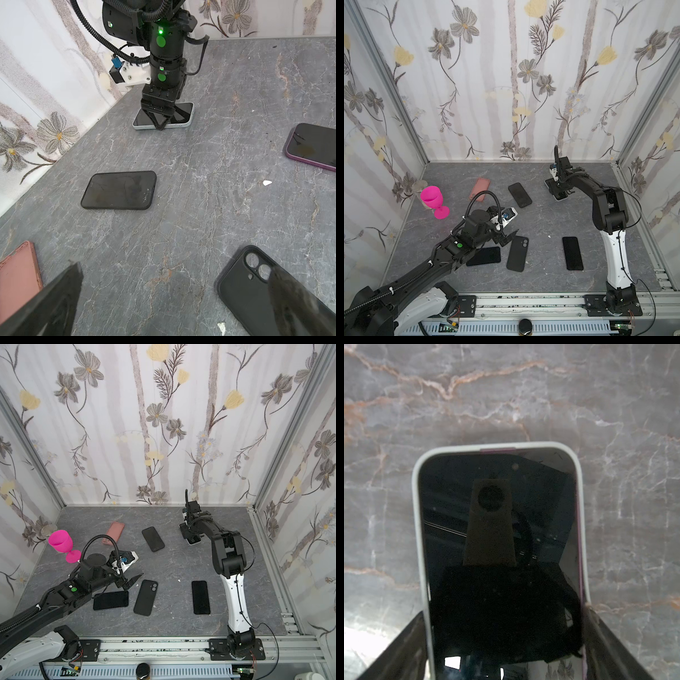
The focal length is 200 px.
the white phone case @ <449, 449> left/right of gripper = Left.
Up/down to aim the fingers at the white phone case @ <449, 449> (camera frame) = Up.
